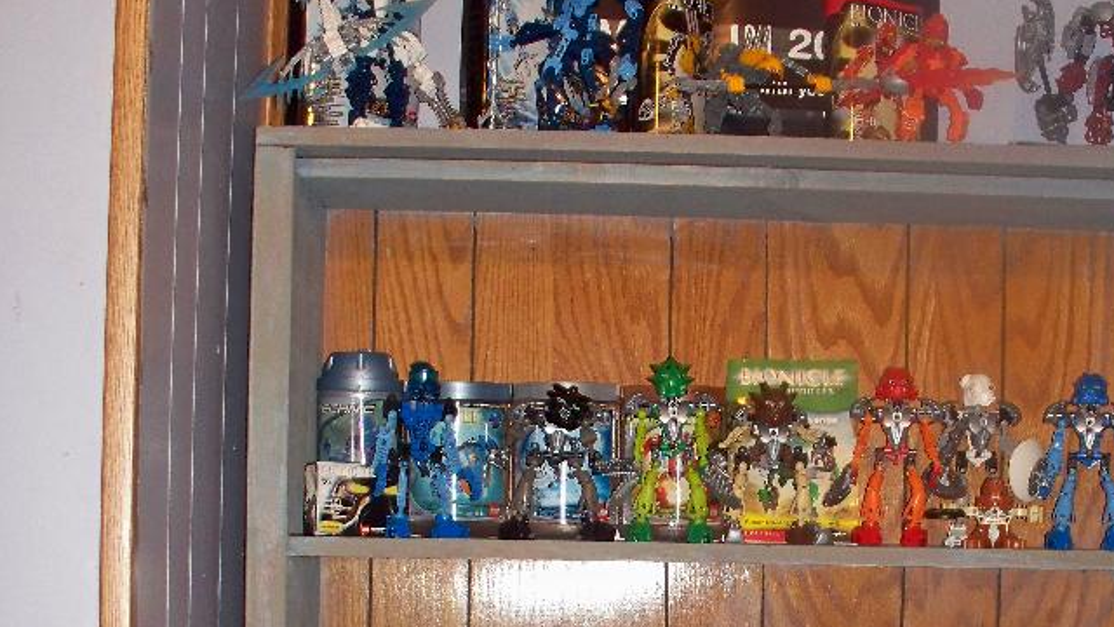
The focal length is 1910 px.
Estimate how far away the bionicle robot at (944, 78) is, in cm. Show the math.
Edges: (965, 55), (893, 138)
Actual size ≈ 10.4 cm
Size in pixels = sqrt((965 - 893)^2 + (138 - 55)^2) = 110 px
Depth = focal length * actual size / size in pixels = 1910 * 10.4 / 110 = 180.6 cm
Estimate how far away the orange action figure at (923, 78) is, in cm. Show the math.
Edges: (834, 78), (1012, 78)
Actual size ≈ 16.9 cm
Size in pixels = 1012 - 834 = 178 px
Depth = focal length * actual size / size in pixels = 1910 * 16.9 / 178 = 181.3 cm
